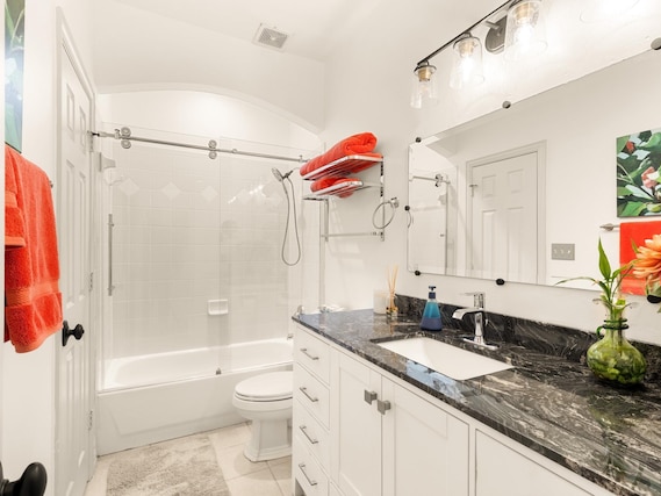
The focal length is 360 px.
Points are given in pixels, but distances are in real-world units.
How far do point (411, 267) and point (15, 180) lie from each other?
1.61m

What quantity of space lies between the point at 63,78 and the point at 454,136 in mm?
1602

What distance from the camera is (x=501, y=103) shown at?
1.42 meters

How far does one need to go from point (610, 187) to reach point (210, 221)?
2.74 meters

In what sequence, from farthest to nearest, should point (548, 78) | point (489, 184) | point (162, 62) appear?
1. point (162, 62)
2. point (489, 184)
3. point (548, 78)

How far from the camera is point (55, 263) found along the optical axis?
100 cm

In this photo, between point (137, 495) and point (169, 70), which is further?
point (169, 70)

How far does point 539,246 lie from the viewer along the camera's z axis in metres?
1.29

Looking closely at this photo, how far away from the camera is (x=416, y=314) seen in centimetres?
188

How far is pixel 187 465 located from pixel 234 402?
419 millimetres

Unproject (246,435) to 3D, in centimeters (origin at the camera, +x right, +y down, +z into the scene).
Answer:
(-56, 125, 242)

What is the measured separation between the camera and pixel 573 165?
46.3 inches

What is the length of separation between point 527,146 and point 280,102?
6.25ft

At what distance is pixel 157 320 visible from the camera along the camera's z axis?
2994 mm

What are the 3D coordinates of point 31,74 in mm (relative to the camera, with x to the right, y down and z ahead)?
(-875, -508, 1073)

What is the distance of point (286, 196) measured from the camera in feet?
10.2

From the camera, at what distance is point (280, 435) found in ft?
7.31

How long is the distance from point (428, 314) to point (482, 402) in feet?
2.53

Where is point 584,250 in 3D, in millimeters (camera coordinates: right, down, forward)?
(812, 7, 1145)

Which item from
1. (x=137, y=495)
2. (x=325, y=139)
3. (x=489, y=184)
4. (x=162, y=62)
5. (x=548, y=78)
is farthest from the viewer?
(x=325, y=139)

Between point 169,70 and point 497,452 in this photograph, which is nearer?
point 497,452

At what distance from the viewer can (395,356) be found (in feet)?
3.96

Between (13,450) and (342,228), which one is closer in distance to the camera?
(13,450)
